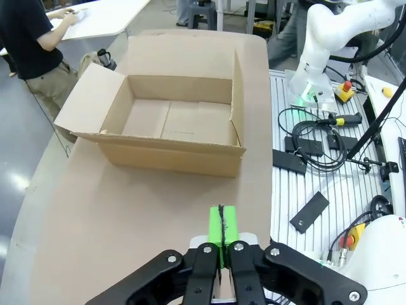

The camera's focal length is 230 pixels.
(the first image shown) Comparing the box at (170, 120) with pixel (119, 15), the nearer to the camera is the box at (170, 120).
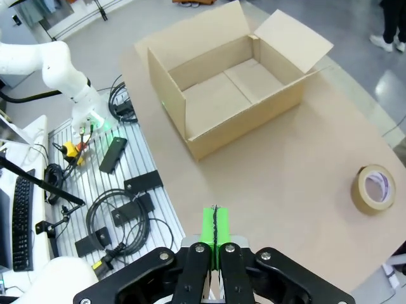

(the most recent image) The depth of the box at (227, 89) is 689 millimeters.
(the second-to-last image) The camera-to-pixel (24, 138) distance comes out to 1792 millimeters.
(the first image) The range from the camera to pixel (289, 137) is 822 millimeters.
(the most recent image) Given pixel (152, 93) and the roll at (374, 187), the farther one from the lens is pixel (152, 93).
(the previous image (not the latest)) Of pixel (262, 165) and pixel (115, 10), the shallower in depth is pixel (262, 165).
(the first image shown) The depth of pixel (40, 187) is 1530 millimeters.
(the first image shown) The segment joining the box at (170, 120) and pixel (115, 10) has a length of 1079 millimeters.
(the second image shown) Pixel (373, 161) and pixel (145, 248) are 712 millimeters apart.
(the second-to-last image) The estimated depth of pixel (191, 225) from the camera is 530 millimeters.
